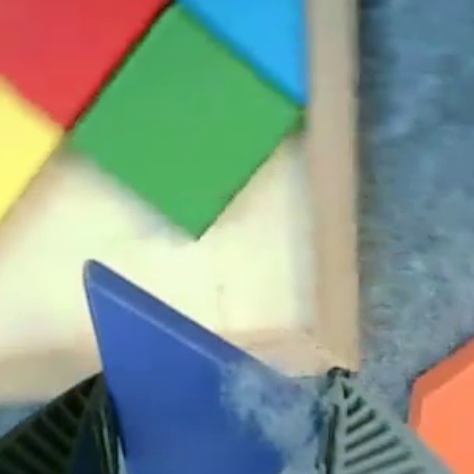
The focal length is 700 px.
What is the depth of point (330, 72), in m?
0.14
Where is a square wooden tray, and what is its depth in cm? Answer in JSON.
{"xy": [333, 108], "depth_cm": 14.5}
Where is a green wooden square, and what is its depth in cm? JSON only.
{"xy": [183, 124], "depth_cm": 14.6}
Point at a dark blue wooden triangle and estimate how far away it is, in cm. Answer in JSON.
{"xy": [180, 462], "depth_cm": 12.0}
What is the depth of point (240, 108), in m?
0.14
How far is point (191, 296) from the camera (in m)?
0.17
